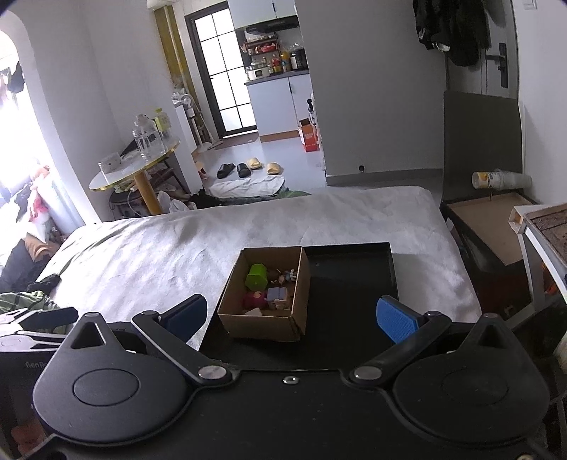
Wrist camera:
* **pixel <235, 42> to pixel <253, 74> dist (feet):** 2.4
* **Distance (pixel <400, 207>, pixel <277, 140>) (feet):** 7.8
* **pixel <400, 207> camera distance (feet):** 2.6
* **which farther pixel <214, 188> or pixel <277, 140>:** pixel <277, 140>
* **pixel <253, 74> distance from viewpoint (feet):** 8.2
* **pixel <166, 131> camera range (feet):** 3.8
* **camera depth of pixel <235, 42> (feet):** 8.6
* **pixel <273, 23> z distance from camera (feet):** 7.2
